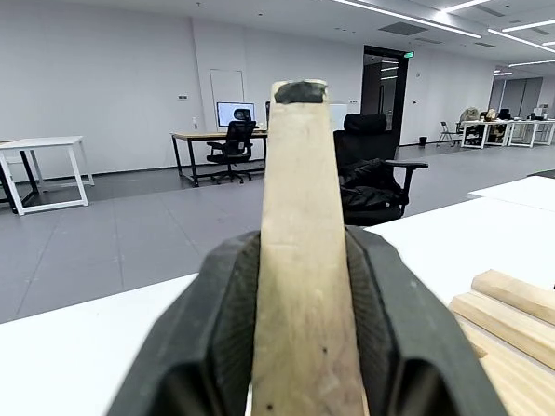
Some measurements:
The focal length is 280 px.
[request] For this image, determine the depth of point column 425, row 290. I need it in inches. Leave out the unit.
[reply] 2.3
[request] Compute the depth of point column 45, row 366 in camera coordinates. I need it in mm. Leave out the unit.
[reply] 274
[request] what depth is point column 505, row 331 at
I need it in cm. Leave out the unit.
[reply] 26.9
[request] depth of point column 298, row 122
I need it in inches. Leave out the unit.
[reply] 4.6
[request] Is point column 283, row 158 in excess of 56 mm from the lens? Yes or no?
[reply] yes
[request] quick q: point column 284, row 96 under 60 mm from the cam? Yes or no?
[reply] no
